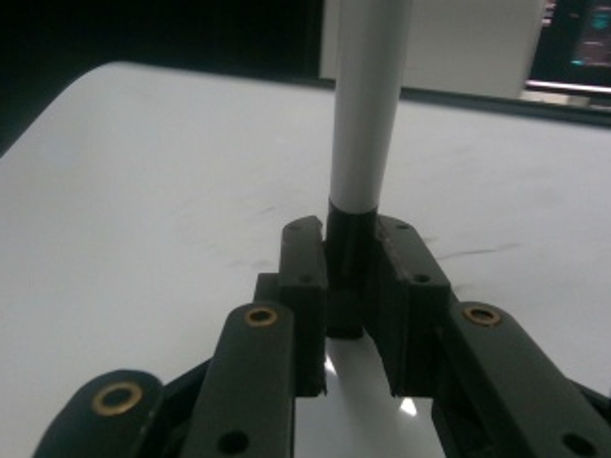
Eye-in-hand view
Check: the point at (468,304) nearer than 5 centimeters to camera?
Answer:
no
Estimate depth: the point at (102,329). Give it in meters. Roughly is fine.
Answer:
Close to 0.14 meters.
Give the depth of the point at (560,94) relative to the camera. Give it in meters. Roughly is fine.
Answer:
1.24 meters from the camera.
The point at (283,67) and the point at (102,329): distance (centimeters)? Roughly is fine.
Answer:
It comes to 117 centimeters.
